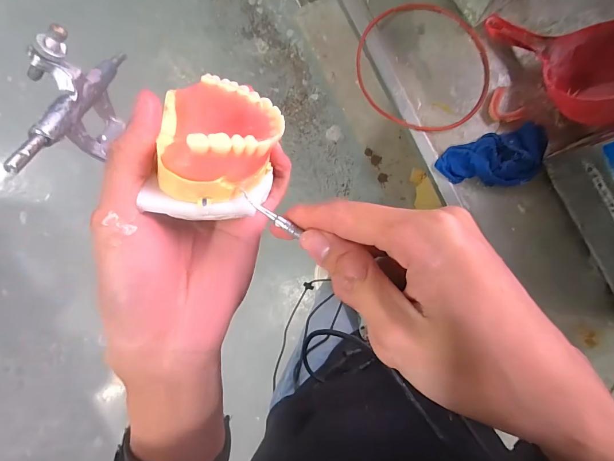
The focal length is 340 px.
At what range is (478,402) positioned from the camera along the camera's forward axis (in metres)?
0.124

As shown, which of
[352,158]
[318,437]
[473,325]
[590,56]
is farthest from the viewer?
[352,158]

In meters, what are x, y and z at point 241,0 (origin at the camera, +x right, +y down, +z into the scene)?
(-0.266, -0.942, 1.383)

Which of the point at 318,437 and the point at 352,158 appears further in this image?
the point at 352,158

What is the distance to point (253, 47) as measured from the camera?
4.495 ft

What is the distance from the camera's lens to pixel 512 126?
1.796 feet

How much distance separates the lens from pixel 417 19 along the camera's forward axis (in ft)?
1.871

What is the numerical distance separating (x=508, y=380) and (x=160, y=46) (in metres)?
1.724

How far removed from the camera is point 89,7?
1466 millimetres

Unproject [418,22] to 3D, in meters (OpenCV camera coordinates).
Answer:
(0.195, -0.362, 0.570)

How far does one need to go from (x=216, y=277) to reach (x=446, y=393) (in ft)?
0.391

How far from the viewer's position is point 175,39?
144.6 cm

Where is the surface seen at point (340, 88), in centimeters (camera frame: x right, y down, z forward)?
(11.5, -47.9, 112.1)

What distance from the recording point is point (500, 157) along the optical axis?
52.8 centimetres

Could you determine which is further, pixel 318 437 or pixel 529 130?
pixel 529 130

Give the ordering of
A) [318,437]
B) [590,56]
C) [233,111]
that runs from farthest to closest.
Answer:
[590,56], [318,437], [233,111]

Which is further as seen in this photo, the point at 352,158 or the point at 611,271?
the point at 352,158

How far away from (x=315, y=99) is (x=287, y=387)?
111.4 cm

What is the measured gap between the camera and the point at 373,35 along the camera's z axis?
57.1cm

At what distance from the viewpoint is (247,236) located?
0.615ft

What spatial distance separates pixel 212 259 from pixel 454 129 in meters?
0.531

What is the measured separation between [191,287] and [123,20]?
1733mm

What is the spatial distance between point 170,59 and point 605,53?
147.7 cm
